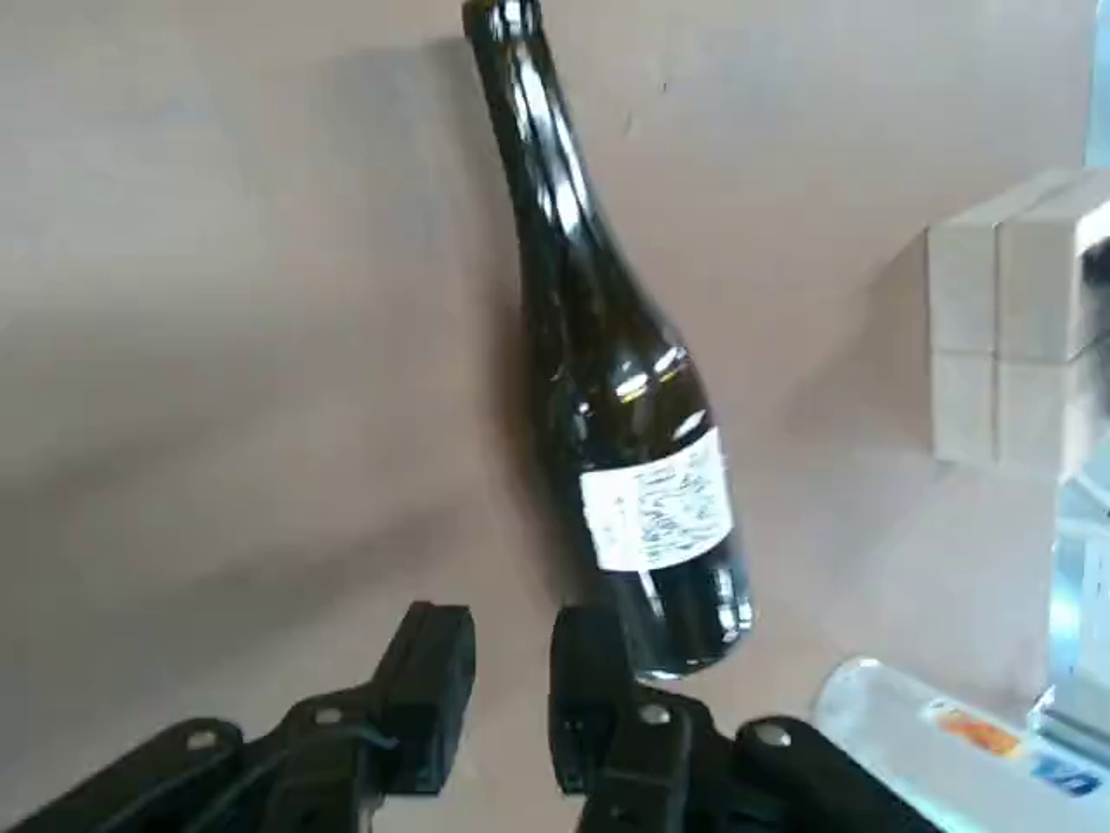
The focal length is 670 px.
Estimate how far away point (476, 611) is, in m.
0.33
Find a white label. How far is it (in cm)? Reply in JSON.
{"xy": [656, 512], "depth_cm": 27.5}
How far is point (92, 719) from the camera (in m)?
0.24
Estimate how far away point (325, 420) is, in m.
0.27
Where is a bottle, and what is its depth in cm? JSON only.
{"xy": [626, 432], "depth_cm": 26.8}
